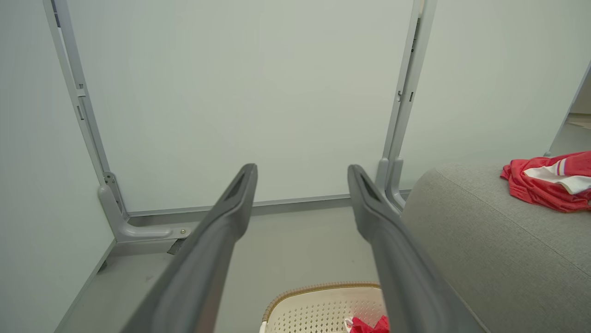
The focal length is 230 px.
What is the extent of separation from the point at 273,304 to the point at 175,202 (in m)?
0.53

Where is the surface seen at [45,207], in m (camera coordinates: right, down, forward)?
(-0.483, 0.091, 0.411)

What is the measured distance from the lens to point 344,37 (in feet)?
2.20

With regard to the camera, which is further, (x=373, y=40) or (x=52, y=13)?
(x=373, y=40)

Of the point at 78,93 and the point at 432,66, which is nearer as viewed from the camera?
the point at 78,93

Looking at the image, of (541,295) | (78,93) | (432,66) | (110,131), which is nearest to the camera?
(541,295)

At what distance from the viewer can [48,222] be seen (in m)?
0.41

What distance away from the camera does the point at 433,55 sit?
74.9 cm

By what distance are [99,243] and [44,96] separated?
376 mm

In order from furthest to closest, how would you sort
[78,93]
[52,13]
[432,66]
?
[432,66]
[78,93]
[52,13]

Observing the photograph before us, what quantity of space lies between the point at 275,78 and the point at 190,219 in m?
0.59

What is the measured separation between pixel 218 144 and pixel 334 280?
1.759ft

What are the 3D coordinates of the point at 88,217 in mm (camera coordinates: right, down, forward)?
(-504, 139, 530)

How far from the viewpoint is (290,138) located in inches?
30.20

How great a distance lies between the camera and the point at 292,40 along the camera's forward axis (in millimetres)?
642

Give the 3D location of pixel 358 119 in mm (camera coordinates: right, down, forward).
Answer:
(222, -144, 794)

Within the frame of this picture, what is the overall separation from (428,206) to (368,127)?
1.119ft

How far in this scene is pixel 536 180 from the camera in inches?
16.95

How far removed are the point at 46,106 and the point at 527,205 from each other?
96.9 cm

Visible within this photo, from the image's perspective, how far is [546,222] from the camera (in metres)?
0.39

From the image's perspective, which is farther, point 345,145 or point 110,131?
point 345,145

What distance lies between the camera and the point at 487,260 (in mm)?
428

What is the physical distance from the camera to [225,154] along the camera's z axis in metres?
0.74
